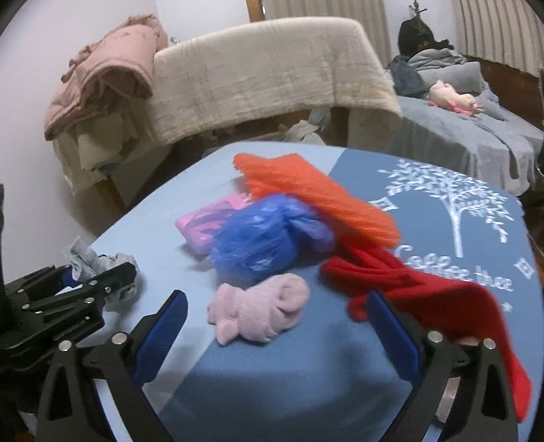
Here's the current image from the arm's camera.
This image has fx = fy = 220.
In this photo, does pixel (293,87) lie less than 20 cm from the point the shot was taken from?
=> no
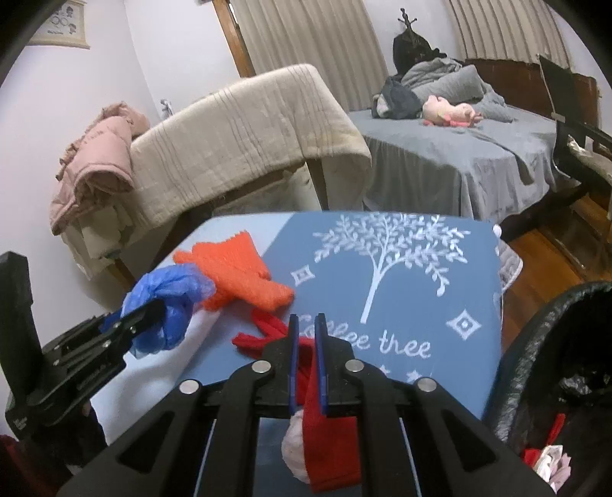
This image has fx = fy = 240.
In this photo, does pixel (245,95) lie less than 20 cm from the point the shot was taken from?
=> no
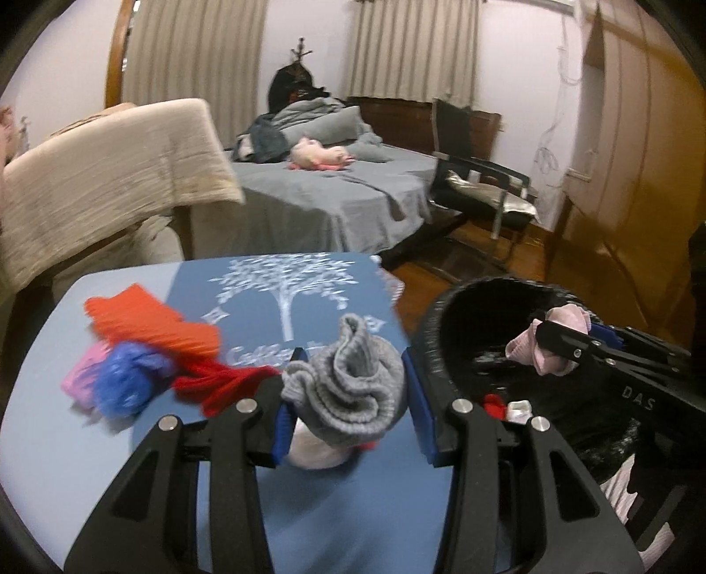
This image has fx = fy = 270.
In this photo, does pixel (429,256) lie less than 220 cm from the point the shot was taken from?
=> yes
